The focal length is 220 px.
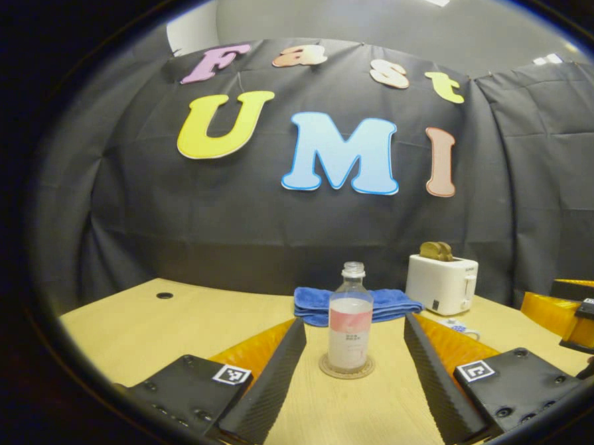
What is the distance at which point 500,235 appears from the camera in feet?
1.952

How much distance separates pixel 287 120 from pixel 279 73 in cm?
31.2

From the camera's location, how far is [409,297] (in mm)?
560

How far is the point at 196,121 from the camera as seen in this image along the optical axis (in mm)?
688

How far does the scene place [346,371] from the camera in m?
0.255

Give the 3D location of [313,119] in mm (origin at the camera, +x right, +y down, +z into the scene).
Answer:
(38, -410, 662)

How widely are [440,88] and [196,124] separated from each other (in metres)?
1.113

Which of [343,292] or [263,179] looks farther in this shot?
[263,179]

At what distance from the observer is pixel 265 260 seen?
25.38 inches

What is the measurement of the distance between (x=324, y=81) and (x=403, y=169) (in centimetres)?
52.5

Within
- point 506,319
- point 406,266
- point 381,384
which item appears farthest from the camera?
point 406,266

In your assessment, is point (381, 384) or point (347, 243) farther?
point (347, 243)

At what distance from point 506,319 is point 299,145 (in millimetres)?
891

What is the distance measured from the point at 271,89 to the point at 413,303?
98.1 cm

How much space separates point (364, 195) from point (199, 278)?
637mm

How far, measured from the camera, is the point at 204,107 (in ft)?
2.270

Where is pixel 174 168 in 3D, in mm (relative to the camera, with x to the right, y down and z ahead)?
(-475, -226, 678)

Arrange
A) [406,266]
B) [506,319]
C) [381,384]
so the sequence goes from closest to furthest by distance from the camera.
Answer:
[381,384]
[506,319]
[406,266]

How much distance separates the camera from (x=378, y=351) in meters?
0.319

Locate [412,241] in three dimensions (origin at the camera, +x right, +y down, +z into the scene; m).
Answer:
(0.379, 0.070, 0.623)

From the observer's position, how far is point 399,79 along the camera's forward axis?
668 mm

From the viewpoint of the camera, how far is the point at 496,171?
0.614m
